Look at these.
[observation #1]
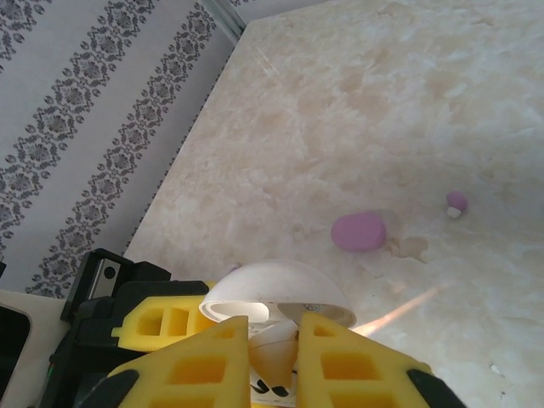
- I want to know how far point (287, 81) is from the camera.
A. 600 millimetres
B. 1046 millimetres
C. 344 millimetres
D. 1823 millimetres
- A. 600 millimetres
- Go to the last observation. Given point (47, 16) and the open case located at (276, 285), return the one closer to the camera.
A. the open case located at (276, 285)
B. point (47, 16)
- A. the open case located at (276, 285)
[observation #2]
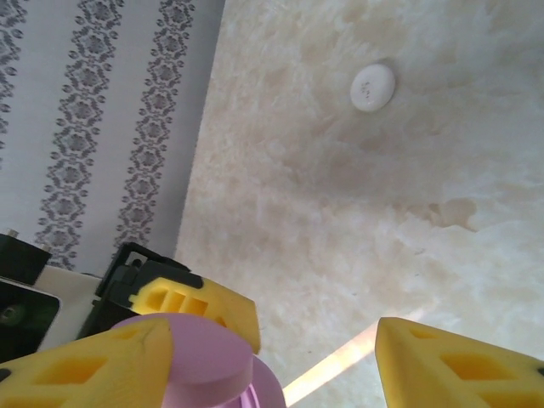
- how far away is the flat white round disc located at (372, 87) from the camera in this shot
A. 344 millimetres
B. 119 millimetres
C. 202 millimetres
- A. 344 millimetres
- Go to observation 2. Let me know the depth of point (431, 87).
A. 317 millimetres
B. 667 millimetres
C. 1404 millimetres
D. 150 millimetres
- A. 317 millimetres
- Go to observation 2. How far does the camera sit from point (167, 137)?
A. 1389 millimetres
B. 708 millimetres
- B. 708 millimetres
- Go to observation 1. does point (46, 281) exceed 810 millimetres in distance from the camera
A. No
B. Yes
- A. No
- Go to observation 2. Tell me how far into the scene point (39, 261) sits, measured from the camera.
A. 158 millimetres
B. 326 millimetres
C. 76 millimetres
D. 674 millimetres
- A. 158 millimetres
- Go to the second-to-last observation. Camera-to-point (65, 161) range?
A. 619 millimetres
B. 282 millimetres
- A. 619 millimetres
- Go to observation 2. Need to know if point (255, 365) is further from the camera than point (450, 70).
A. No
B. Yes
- A. No
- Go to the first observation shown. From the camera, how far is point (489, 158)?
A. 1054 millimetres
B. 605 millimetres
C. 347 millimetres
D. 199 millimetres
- C. 347 millimetres
